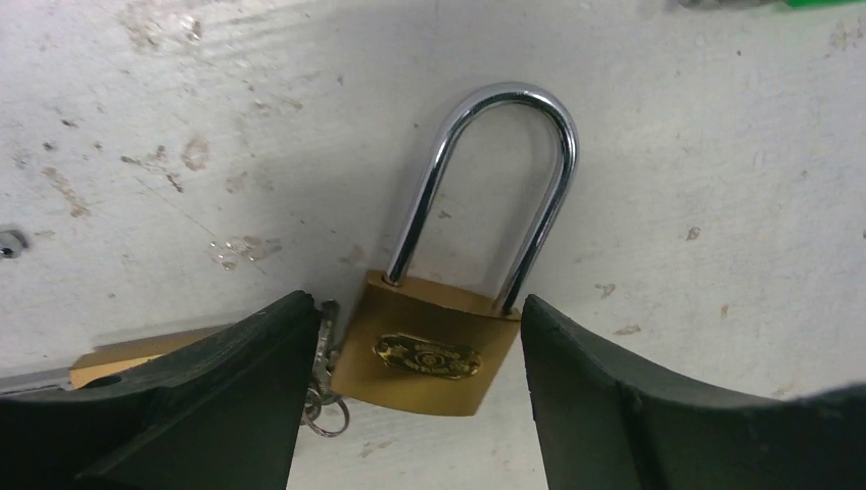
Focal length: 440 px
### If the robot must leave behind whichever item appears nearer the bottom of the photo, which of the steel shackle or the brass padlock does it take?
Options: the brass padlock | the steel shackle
the steel shackle

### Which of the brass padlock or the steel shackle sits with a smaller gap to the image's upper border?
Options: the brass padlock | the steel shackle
the steel shackle

